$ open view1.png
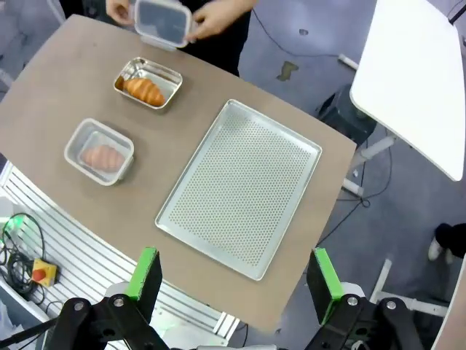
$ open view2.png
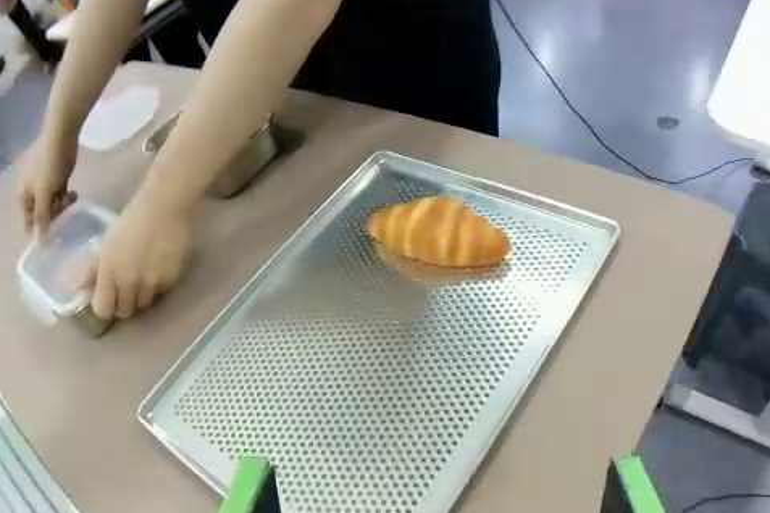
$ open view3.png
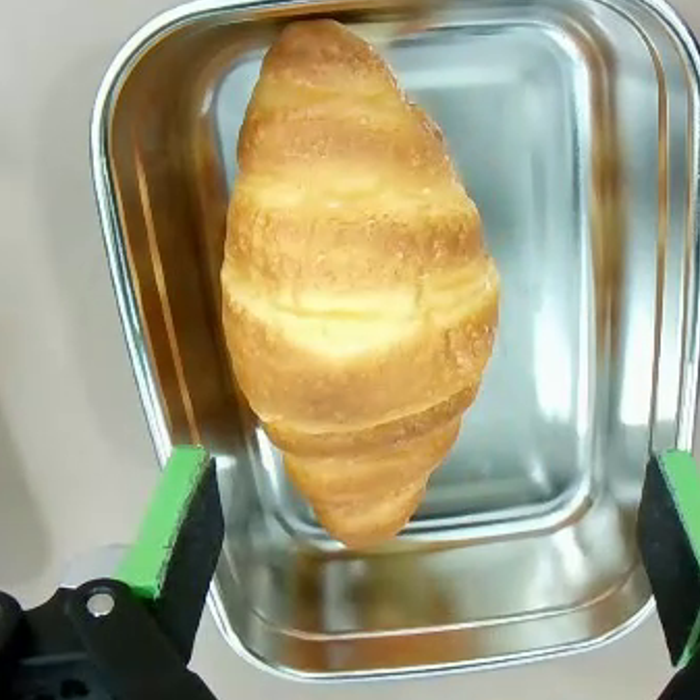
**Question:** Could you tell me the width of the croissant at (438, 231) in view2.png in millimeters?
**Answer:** 68

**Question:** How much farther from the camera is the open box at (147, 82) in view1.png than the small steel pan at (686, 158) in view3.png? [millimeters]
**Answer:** 531

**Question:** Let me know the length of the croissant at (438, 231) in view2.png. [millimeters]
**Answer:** 136

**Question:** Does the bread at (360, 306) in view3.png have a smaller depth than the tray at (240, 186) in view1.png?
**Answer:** yep

